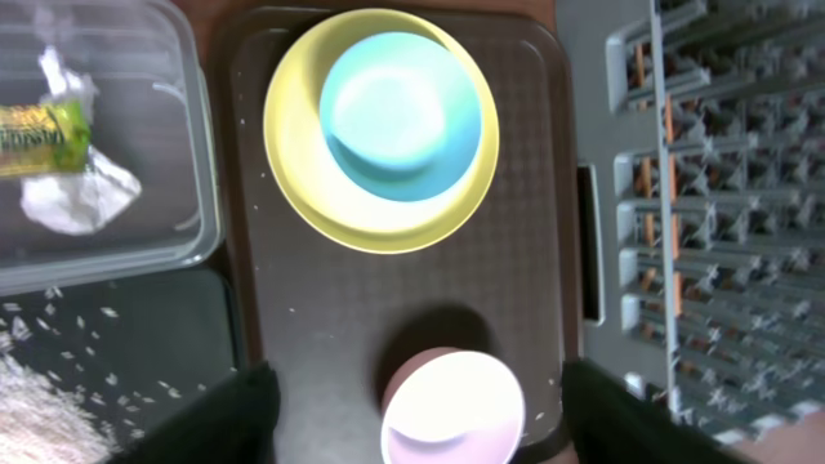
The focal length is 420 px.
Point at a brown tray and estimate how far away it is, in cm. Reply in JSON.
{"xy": [348, 308], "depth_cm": 34.1}
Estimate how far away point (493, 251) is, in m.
0.379
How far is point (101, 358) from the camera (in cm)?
28.8
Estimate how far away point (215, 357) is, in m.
0.311
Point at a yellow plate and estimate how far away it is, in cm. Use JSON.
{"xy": [377, 224], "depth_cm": 33.7}
